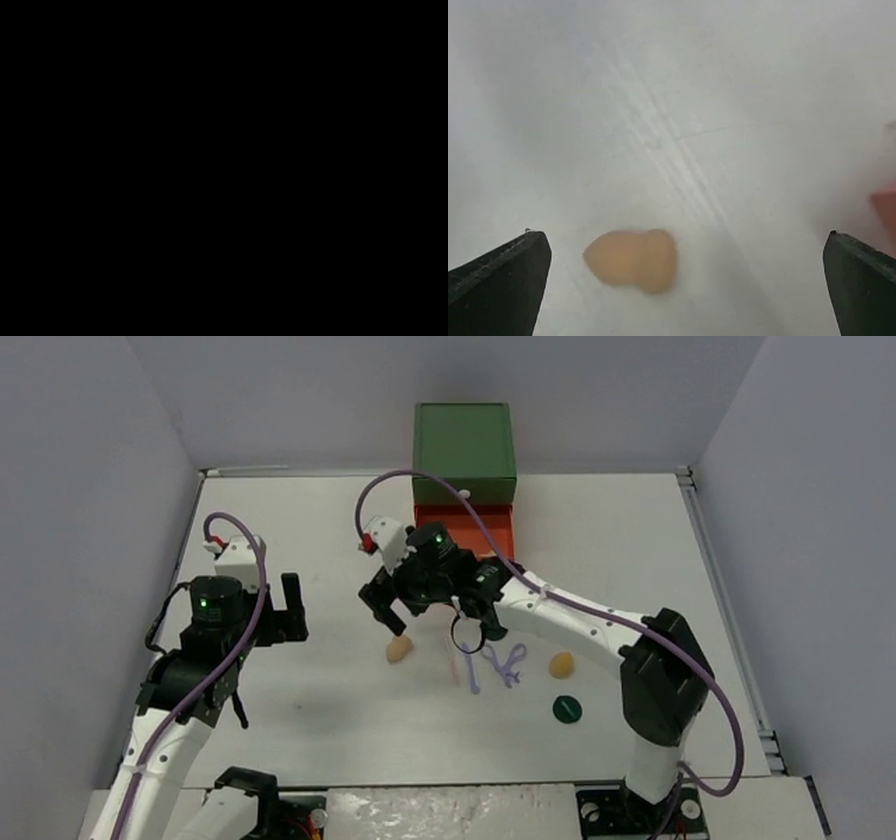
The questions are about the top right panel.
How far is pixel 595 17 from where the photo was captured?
0.315 metres

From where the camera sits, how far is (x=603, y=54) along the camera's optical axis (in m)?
0.312

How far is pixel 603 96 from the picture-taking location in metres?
0.309

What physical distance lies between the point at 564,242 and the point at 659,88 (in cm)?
11.8

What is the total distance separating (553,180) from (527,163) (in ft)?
0.066

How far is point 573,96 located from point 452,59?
8.5cm

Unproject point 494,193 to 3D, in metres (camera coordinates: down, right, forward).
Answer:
(0.016, -0.114, 0.301)

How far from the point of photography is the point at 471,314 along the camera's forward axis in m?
0.098

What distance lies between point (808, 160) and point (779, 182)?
24mm

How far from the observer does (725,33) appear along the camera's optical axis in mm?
315

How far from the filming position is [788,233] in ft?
0.983

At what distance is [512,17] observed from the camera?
12.37 inches

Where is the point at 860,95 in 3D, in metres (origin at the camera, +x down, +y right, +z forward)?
(-0.049, 0.128, 0.311)

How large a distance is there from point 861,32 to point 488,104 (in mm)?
256

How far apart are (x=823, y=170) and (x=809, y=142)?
21 mm

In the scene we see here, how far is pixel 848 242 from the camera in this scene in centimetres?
12.6

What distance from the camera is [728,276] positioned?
0.296 m

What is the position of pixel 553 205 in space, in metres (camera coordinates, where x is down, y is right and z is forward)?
(0.024, -0.076, 0.300)
